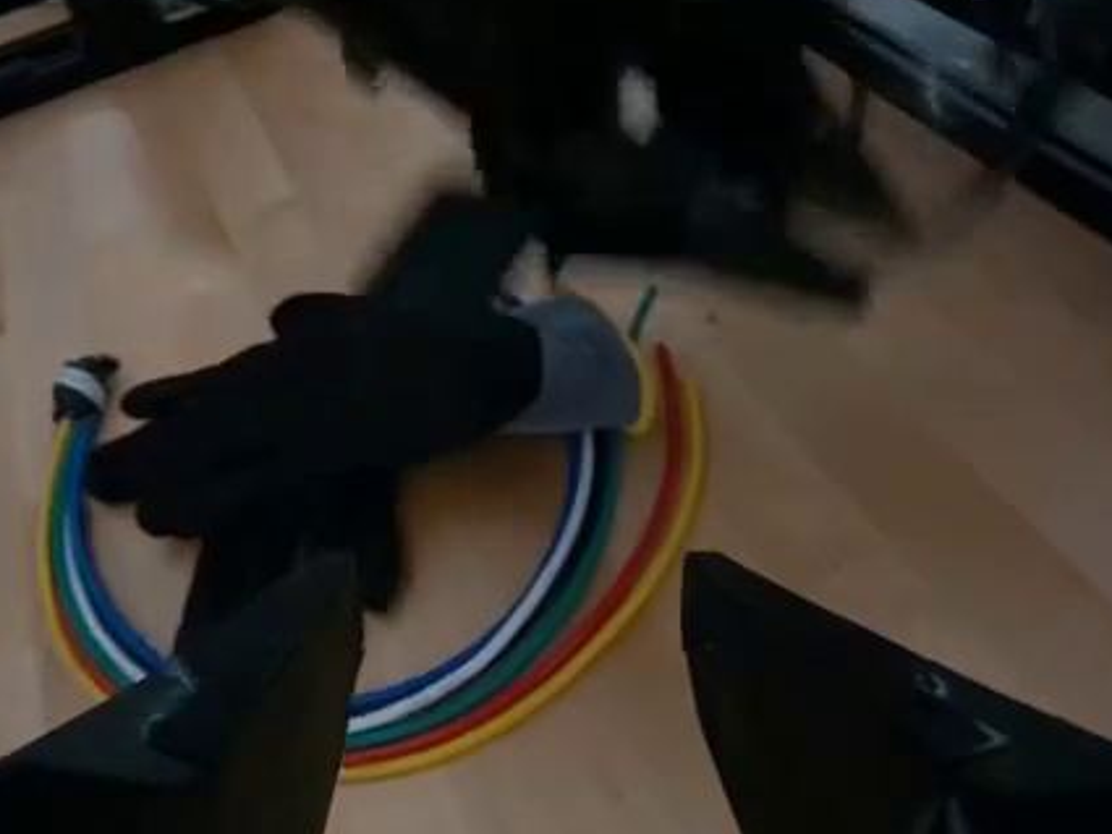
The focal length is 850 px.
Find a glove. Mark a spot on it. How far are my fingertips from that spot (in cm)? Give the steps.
Where the fingertips would meet: pixel (519, 581), depth: about 10.9 cm
Glove: pixel (380, 383), depth: about 32.2 cm
Ahead = object depth - fingertip depth = 32.2 - 10.9 = 21.3 cm
Right of the fingertips: about -3.2 cm
Down from the fingertips: about -3.9 cm
Distance = sqrt(ahead^2 + right^2 + down^2) = sqrt(21.3^2 + (-3.2)^2 + (-3.9)^2) = 21.9 cm
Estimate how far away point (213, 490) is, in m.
0.33
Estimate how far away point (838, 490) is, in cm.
31.1
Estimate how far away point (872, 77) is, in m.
0.45
